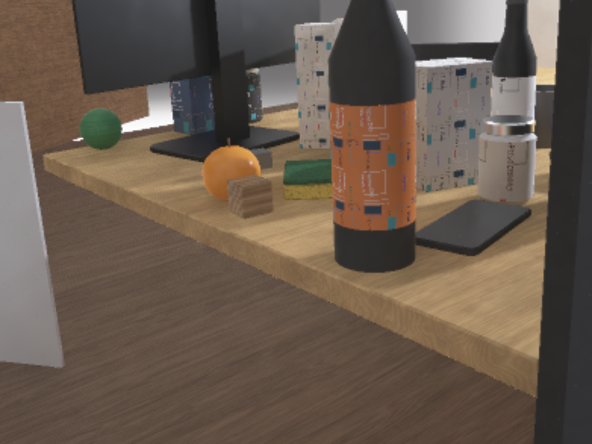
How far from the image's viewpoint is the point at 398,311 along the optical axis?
0.557 meters

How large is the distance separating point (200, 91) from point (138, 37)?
0.267m

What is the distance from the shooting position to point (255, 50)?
45.90 inches

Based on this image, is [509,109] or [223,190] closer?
[223,190]

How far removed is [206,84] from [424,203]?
1.980 feet

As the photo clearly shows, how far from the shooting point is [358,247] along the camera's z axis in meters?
0.610

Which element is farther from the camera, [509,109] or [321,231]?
[509,109]

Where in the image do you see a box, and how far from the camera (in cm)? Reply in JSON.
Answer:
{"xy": [450, 120], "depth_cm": 82.3}

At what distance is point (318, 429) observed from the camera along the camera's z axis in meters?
1.726

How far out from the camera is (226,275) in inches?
105.62

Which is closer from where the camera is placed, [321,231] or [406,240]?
[406,240]

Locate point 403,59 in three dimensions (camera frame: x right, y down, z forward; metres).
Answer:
(0.089, -0.134, 0.561)

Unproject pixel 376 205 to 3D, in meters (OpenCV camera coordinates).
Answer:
(0.070, -0.015, 0.593)

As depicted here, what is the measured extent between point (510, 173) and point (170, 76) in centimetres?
54.6

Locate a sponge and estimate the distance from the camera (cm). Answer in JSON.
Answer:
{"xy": [308, 179], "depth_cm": 82.8}

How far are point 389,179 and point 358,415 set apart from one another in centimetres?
130.1

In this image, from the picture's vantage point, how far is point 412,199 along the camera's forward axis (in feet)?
2.001

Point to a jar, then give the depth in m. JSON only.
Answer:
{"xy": [506, 159], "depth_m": 0.757}

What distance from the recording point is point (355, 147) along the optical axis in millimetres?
581

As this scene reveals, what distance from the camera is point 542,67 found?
197.7cm
